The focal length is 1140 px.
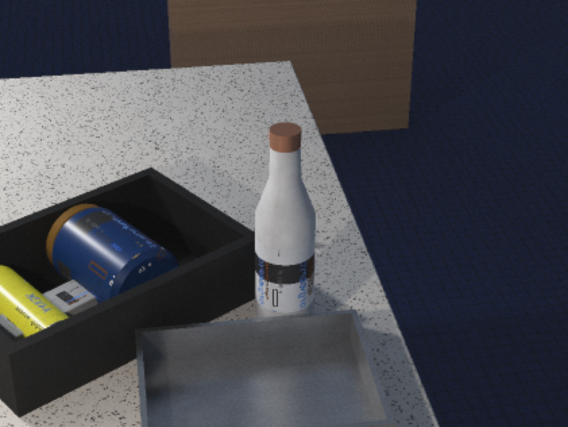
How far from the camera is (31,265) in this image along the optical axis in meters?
1.248

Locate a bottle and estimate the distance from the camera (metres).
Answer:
(285,231), 1.091 metres

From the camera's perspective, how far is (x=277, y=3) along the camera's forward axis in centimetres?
284.2

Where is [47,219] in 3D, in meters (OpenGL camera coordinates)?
(-0.257, -0.007, -1.237)

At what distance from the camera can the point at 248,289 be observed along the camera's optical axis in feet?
3.991

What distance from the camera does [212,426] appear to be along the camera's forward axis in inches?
41.45

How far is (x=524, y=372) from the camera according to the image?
221.2 cm

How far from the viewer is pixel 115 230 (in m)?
1.177

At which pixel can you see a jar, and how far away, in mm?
(104,252), 1155 mm

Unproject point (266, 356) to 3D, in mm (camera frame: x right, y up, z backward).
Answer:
(-18, -143, -1141)

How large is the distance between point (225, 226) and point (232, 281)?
0.210ft

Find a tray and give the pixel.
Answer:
(259, 395)

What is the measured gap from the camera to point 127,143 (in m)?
1.532

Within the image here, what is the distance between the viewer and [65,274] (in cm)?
120.0

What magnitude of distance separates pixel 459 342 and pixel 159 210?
1126 millimetres
